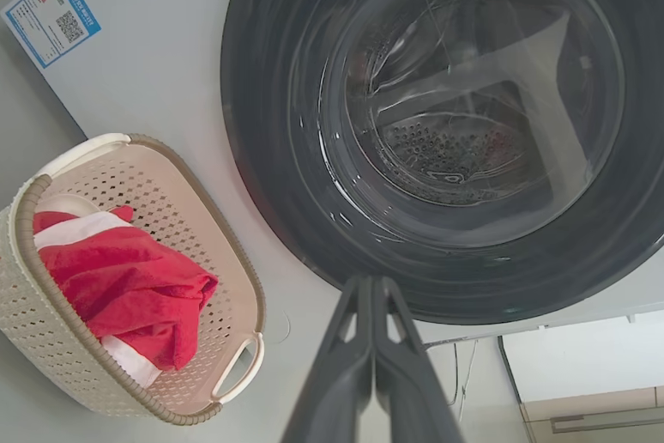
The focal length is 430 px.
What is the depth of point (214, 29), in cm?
38.7
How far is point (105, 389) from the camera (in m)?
0.326
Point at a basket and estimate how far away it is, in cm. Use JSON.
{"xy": [39, 315], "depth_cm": 29.0}
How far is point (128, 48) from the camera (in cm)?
40.5
